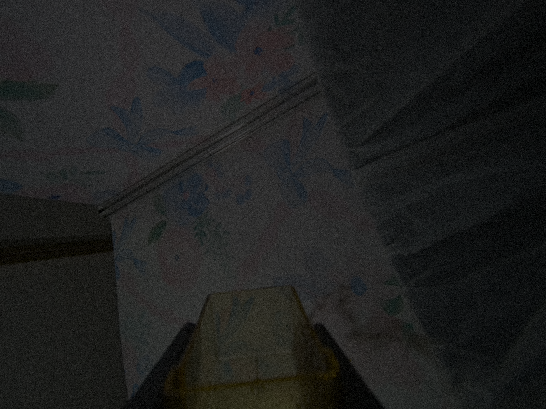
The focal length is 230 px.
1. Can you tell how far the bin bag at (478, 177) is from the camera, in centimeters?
13.4 centimeters.
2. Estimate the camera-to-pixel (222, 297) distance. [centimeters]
10.8 centimeters.
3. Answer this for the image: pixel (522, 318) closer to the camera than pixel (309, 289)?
Yes.
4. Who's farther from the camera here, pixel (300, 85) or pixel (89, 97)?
Pixel (300, 85).
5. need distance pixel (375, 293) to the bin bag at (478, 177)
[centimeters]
33.0 centimeters.
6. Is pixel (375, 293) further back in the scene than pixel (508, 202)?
Yes.
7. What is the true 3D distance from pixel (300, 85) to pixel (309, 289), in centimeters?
37.6 centimeters.
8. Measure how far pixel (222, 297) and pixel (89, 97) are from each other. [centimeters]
39.1 centimeters.
